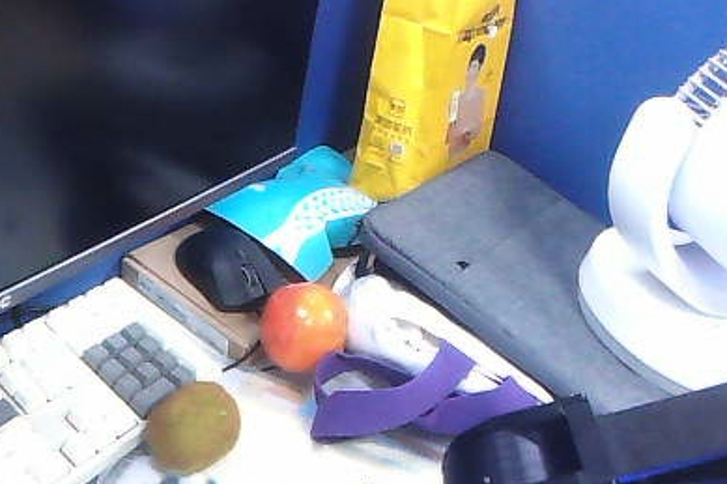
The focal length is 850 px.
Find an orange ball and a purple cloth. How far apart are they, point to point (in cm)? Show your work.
Orange ball: at (303, 322), depth ≈ 70.8 cm
Purple cloth: at (425, 398), depth ≈ 65.1 cm
Gap across the image ≈ 10.2 cm
Depth gap = 70.8 - 65.1 = 5.7 cm
Total distance = sqrt(gap across the image^2 + depth gap^2) = sqrt(10.2^2 + 5.7^2) = 11.7 cm
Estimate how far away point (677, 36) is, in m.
0.829
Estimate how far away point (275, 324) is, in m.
0.717
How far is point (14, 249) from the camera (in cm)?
51.5
